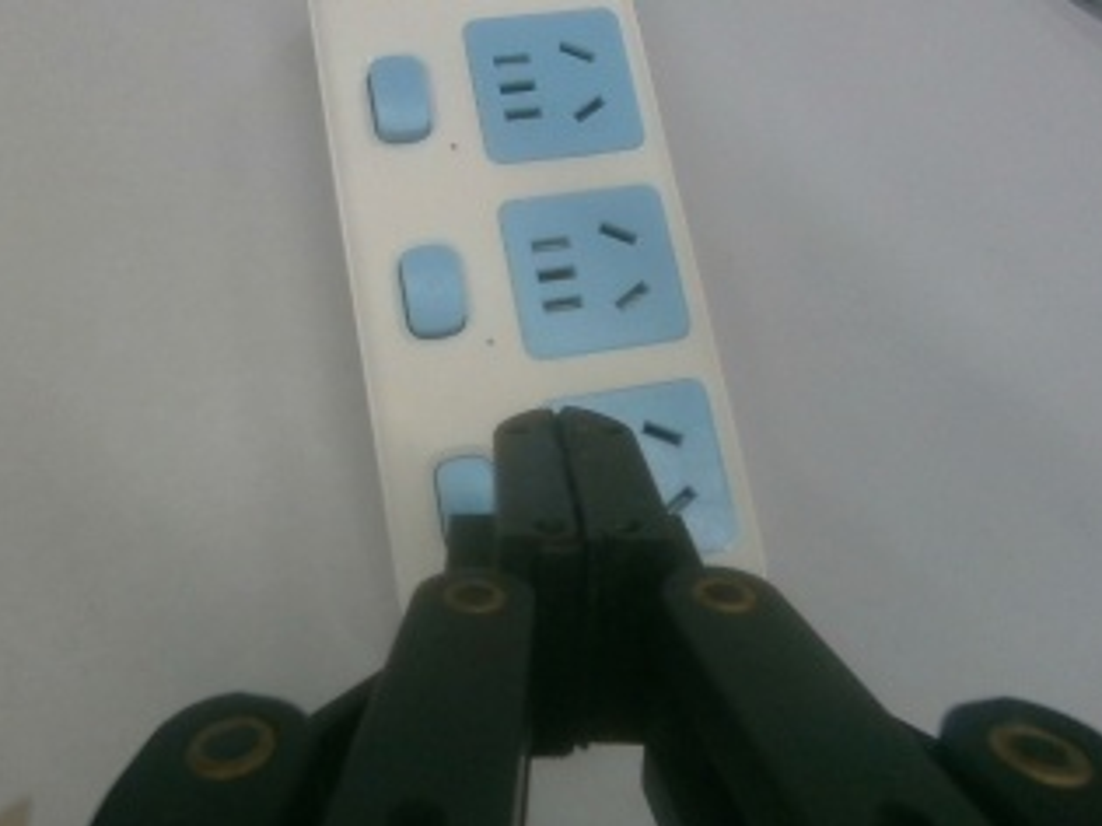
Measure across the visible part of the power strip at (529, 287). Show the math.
True span ≈ 6.8 cm
Endpoints: (358, 314), (693, 262)
Apparent span = √((693 - 358)² + (314 - 262)²) = 339 px
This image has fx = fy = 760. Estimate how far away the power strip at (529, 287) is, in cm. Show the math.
Depth = focal length × true span / apparent span = 760 × 6.8 / 339 = 15.2 cm
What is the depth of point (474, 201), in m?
0.152
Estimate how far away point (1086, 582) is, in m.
0.182
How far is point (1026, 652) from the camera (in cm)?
17.8
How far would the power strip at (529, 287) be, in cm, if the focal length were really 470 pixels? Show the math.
Depth = focal length × true span / apparent span = 470 × 6.8 / 339 = 9.4 cm
